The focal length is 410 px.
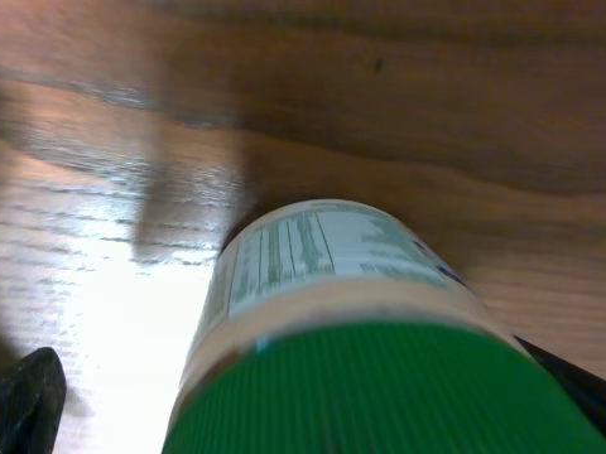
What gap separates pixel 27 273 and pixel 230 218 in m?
0.07

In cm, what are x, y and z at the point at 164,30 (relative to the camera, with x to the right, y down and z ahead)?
(-3.4, -4.9, 9.8)

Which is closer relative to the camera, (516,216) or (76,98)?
(76,98)

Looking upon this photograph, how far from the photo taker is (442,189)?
11.8 cm

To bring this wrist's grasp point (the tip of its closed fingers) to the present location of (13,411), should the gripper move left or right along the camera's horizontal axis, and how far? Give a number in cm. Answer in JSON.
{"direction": "left", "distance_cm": 4.1}

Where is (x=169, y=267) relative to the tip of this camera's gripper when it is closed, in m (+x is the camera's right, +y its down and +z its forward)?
(-0.030, -0.022, 0.025)

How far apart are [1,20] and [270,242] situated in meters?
0.09

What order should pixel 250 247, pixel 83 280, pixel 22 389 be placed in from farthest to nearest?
1. pixel 83 280
2. pixel 250 247
3. pixel 22 389

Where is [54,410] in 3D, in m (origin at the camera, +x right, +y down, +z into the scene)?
(-0.053, 0.039, 0.081)

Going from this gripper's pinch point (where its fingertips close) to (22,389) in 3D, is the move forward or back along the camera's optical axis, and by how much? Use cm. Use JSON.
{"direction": "back", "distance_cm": 2.4}

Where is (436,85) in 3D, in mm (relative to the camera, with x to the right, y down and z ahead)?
(34, -36, 108)

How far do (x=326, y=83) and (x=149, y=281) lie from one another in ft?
0.25

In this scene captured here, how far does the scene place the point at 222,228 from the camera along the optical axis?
0.382 feet

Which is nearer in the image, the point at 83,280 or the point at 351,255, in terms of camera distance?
the point at 351,255

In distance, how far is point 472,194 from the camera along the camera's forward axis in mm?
119

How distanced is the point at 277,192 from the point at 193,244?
29 mm

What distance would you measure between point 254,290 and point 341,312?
0.02 meters

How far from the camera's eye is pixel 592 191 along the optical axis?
0.400 feet

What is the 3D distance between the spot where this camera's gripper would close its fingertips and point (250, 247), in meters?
0.03

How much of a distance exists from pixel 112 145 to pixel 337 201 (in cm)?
6.3

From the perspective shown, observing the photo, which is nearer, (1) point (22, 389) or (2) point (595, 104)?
(1) point (22, 389)

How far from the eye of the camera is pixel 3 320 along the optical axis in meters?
0.12

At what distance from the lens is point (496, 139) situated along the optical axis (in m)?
0.11

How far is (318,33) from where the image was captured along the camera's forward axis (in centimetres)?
10.1

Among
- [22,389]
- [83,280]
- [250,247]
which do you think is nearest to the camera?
[22,389]

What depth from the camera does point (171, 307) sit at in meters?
0.12

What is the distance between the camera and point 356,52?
10.4cm
